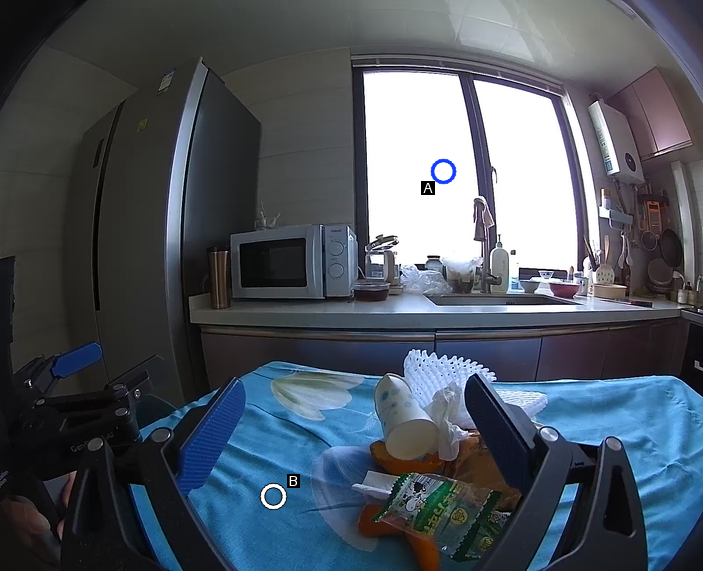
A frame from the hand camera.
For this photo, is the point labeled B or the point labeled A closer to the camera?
The point labeled B.

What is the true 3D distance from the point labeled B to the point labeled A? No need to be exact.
148 cm.

